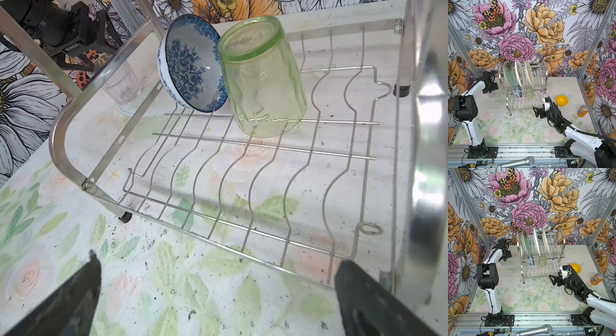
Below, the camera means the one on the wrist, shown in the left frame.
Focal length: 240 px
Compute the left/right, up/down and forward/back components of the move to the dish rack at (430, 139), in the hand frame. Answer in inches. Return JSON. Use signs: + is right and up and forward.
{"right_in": 3.5, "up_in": 1.6, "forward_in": 1.1}

